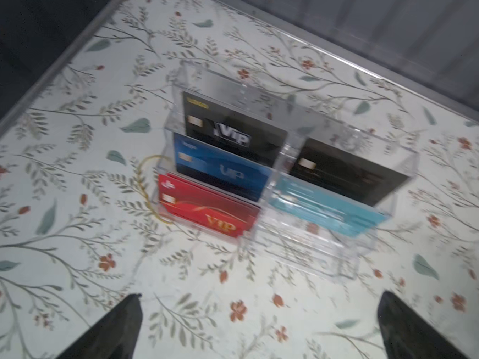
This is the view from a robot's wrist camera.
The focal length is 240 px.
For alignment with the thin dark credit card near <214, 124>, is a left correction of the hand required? Yes
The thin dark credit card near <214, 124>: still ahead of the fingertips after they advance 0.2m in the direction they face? No
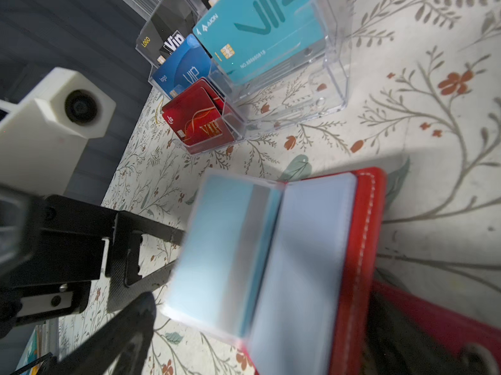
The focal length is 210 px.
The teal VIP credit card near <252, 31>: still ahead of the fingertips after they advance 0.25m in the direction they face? No
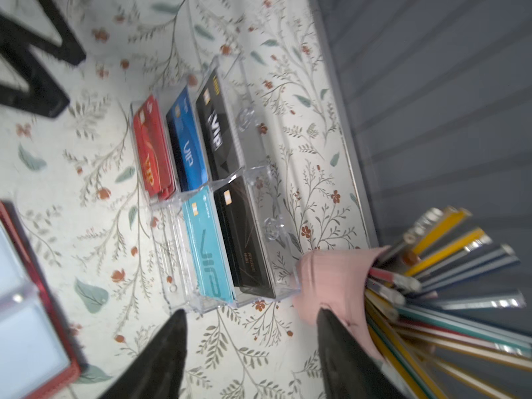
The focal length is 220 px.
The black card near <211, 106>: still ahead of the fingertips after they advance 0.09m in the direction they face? Yes
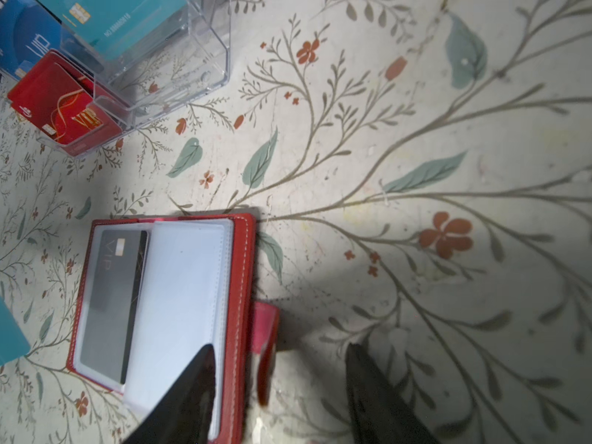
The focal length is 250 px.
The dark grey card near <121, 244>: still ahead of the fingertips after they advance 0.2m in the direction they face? No
